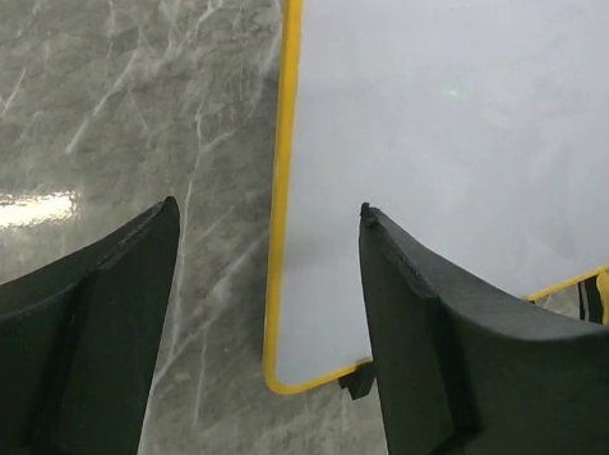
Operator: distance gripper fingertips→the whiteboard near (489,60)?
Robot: About 16.4 cm
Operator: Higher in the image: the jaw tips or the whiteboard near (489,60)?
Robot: The whiteboard near (489,60)
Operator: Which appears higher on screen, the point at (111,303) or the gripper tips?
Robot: The gripper tips
